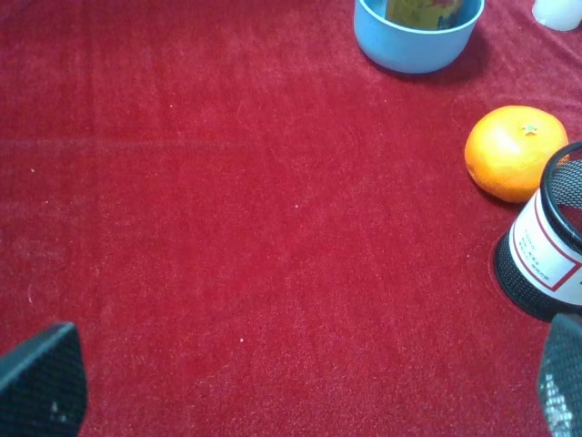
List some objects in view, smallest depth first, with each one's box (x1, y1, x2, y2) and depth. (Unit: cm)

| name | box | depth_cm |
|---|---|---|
| black mesh pen holder | [494, 142, 582, 321] | 35.4 |
| blue bowl | [354, 0, 485, 74] | 48.4 |

